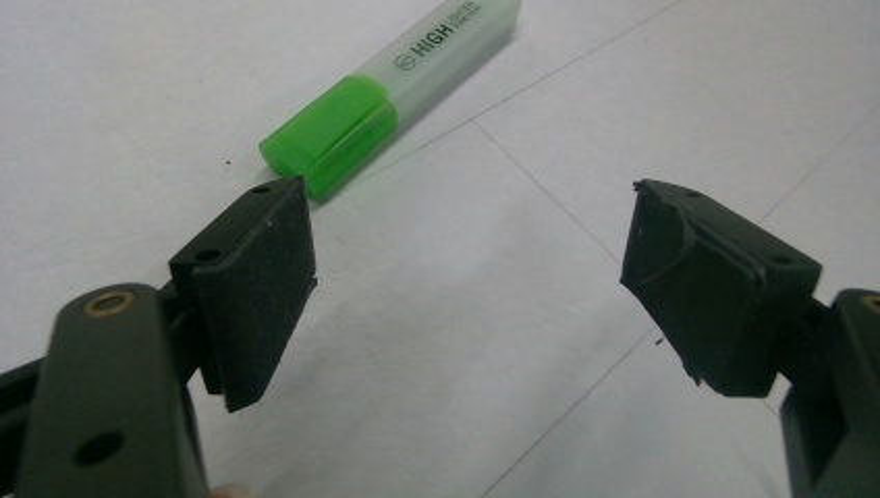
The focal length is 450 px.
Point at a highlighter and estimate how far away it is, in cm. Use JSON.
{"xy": [322, 146], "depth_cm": 13.7}
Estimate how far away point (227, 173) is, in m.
0.14
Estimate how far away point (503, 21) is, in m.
0.18
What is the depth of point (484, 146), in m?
0.16
